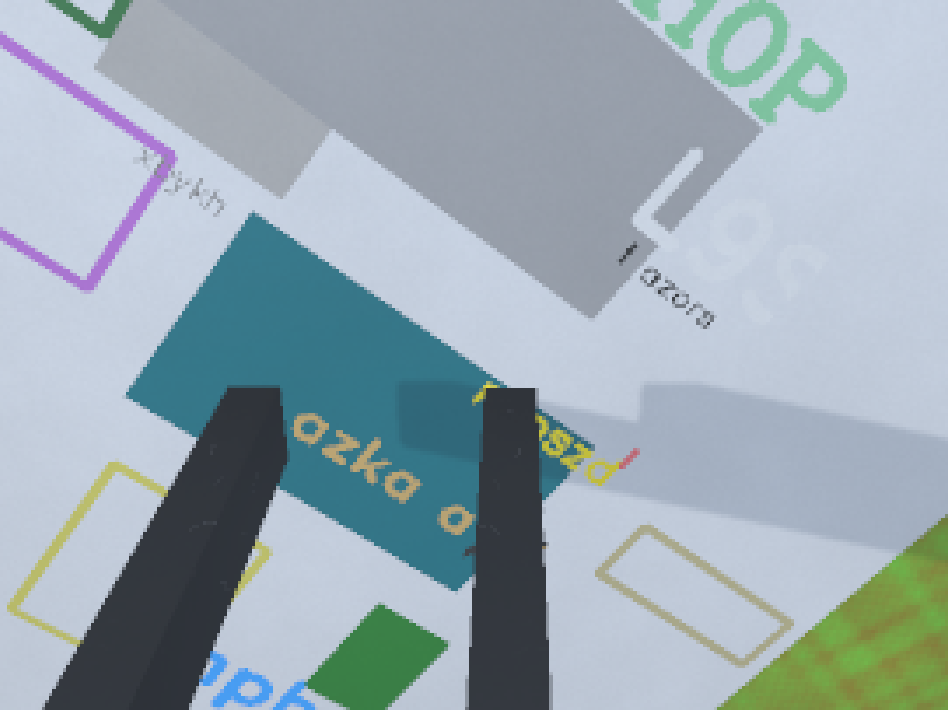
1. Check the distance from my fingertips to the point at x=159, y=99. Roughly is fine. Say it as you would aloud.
Two inches
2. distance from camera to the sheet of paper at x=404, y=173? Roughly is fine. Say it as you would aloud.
Five inches
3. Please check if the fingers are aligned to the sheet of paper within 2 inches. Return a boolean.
True
